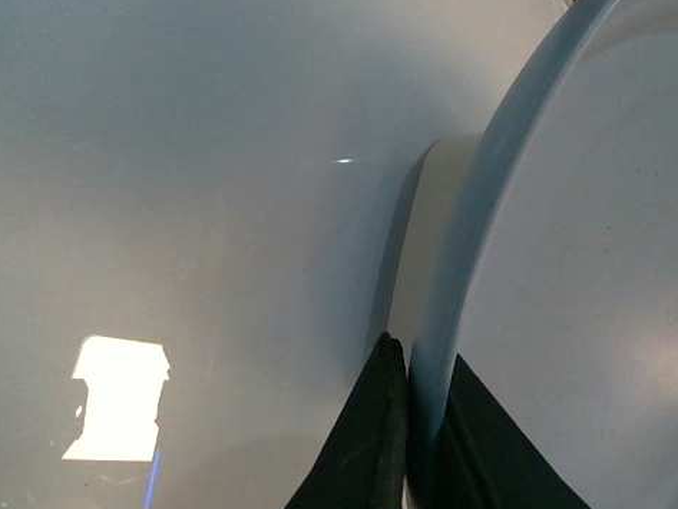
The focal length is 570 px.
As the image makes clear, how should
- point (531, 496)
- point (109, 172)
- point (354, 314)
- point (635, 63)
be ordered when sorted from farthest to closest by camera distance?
point (354, 314), point (109, 172), point (635, 63), point (531, 496)

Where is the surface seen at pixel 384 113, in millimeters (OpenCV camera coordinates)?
(38, -116, 466)

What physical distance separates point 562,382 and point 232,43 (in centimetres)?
34.1

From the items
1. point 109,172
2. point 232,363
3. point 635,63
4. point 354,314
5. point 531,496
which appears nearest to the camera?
point 531,496

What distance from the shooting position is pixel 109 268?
0.36m

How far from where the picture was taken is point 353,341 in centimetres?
45.7

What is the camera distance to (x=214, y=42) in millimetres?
389

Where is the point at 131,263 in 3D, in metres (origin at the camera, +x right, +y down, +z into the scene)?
(-0.130, 0.005, 0.363)

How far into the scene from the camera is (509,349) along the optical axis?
0.12m

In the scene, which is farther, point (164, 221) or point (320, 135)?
point (320, 135)

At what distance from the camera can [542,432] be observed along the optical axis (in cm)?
13.3

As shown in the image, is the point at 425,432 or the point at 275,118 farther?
the point at 275,118

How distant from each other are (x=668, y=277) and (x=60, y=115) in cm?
32.8

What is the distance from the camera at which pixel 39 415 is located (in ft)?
1.11

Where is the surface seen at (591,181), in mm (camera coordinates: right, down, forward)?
(56, -16, 124)

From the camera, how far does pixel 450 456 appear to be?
75 millimetres

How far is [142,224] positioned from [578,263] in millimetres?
299

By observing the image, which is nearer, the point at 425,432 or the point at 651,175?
the point at 425,432

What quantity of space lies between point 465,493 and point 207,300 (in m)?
0.34

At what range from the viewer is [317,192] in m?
0.43

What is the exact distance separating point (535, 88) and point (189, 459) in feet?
1.21

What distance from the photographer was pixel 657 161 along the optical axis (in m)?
0.13

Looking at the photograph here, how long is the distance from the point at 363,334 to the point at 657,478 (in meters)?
0.31
